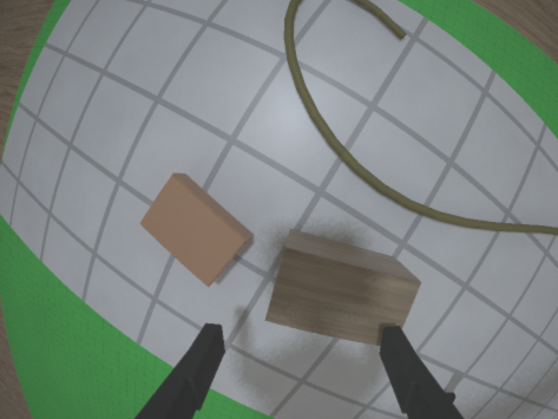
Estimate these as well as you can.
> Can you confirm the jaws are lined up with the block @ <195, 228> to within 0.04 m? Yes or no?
No
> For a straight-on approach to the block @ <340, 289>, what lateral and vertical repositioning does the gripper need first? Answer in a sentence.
The in-plane displacement between the gripper axis and the block @ <340, 289> amounts to 0.016 m right and 0.022 m up.
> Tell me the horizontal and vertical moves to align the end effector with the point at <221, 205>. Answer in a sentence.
Getting the TCP in line with the point at <221, 205> takes 0.047 m left and 0.054 m up.
